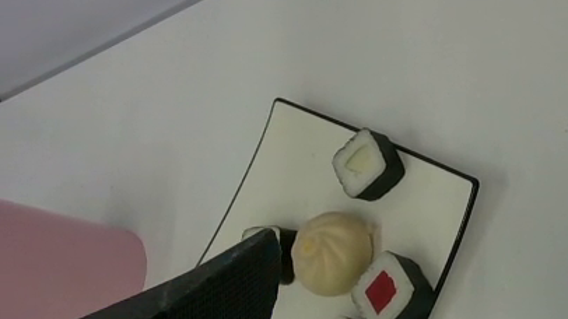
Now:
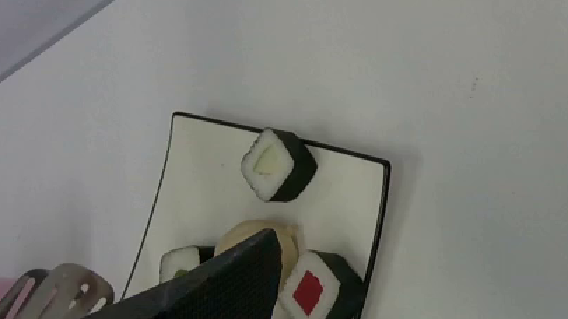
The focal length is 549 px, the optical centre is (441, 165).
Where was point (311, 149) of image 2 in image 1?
[401, 154]
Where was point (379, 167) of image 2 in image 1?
[467, 183]
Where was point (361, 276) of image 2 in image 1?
[432, 284]
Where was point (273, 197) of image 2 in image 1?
[359, 195]
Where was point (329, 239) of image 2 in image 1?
[406, 244]
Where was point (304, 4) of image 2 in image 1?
[413, 17]
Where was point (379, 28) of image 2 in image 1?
[484, 51]
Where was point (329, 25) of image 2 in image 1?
[435, 41]
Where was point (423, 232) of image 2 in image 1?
[498, 253]
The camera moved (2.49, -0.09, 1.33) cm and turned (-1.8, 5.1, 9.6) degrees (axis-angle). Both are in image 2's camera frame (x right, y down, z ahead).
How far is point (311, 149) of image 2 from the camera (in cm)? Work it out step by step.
Same point in image 1: (401, 154)
Lens distortion: small
Without the rotation = (401, 154) rotated by (1.8, -5.1, -9.6) degrees = (349, 148)
Parallax in x = 349 - 311 = 38 px
Pixels from centre = 349 - 441 = -92 px
Depth = (focal length * move right - pixels from centre * move ahead) / parallax = (549 * 2.49 - (-92) * 1.33) / 38 = (1367.01 - (-122.36)) / 38 = 1489.37 / 38 = 39.2 cm
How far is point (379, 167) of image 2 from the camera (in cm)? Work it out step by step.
Same point in image 1: (467, 183)
Lens distortion: small
Without the rotation = (467, 183) rotated by (1.8, -5.1, -9.6) degrees = (420, 165)
Parallax in x = 420 - 379 = 41 px
Pixels from centre = 420 - 441 = -21 px
Depth = (focal length * move right - pixels from centre * move ahead) / parallax = (549 * 2.49 - (-21) * 1.33) / 41 = (1367.01 - (-27.93)) / 41 = 1394.94 / 41 = 34.0 cm
